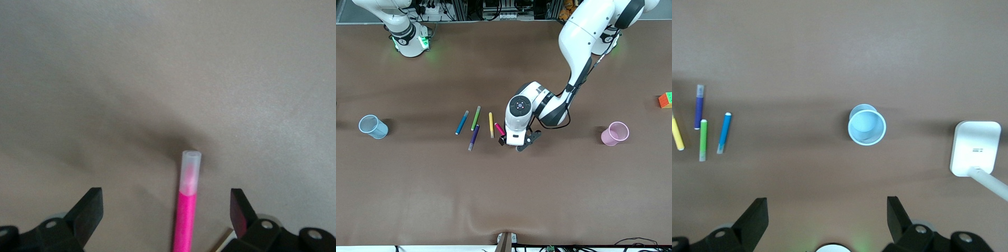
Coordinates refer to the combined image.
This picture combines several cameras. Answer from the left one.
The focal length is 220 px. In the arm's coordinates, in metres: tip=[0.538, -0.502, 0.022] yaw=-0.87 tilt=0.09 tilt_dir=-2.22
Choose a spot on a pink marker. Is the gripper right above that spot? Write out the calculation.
Pink marker: at (186, 213)
Where the gripper would land: (168, 185)
Gap right in the picture ≈ 0.015 m
Gap up in the picture ≈ -0.023 m
Picture right, in the arm's axes = (cos(yaw), sin(yaw)) = (cos(-0.87), sin(-0.87)) = (0.645, -0.764)
Picture up, in the arm's axes = (-sin(yaw), cos(yaw)) = (0.764, 0.645)
Move = gap right × picture right + gap up × picture up = 0.015 × (0.645, -0.764) + (-0.023) × (0.764, 0.645) = (-0.008, -0.026) m
Target = tip + move = (0.538, -0.502) + (-0.008, -0.026) = (0.530, -0.528) m
Length of the move = √((-0.008)² + (-0.026)²) = 0.027 m
Lined up (within 0.02 m)? 0.027 ≥ 0.02, so no
